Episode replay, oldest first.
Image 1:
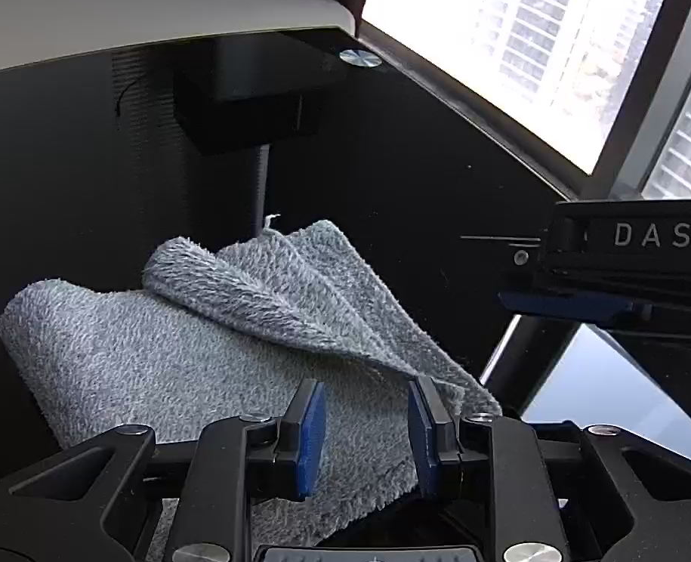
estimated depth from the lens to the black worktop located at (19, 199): 10.9 inches
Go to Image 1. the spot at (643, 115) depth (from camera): 38.3 inches
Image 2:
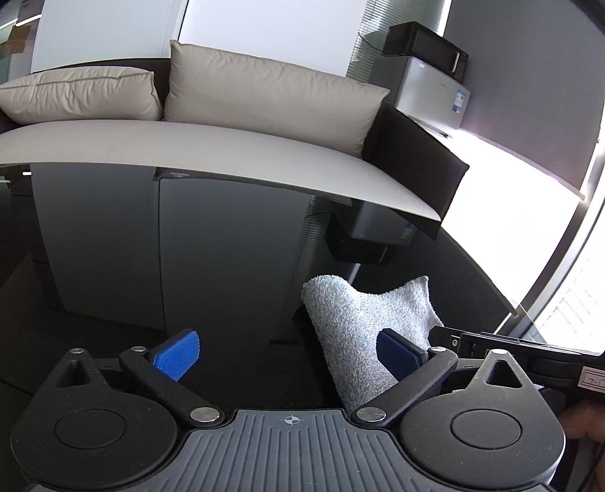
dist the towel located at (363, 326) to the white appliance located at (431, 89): 60.0 inches
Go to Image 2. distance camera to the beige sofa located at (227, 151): 28.9 inches
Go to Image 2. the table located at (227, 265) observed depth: 11.7 inches
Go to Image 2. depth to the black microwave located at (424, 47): 43.8 inches
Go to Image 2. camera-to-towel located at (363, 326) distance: 8.7 inches
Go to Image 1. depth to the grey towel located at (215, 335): 8.3 inches
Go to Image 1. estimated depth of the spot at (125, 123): 13.7 inches
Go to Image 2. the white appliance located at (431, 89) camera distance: 45.7 inches
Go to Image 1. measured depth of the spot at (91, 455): 3.5 inches
